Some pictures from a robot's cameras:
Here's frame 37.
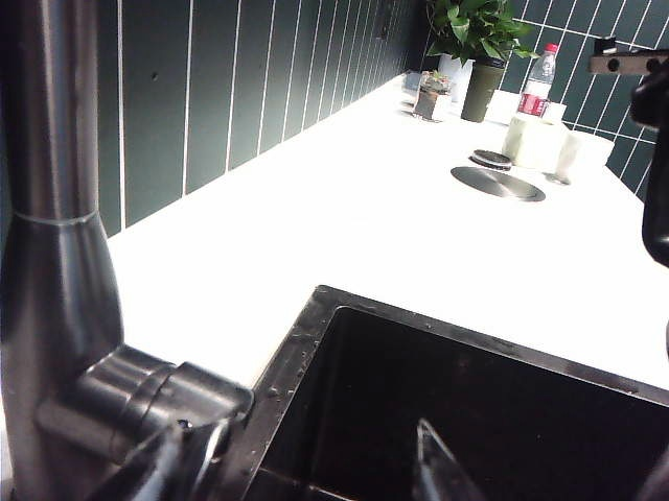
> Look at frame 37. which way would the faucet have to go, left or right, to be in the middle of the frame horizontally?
Right
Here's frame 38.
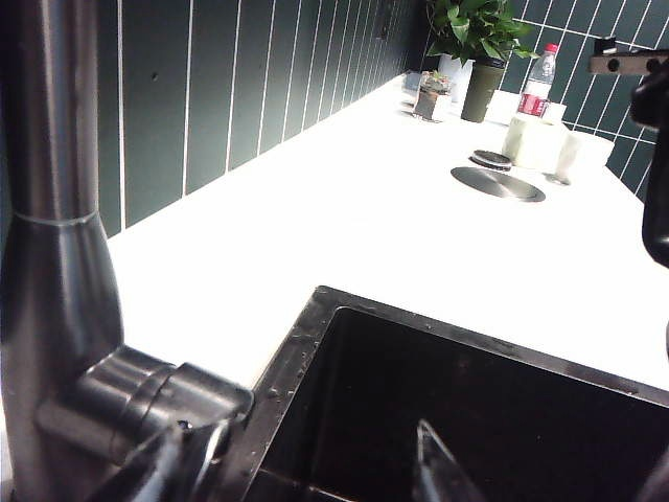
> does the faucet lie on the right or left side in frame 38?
Left
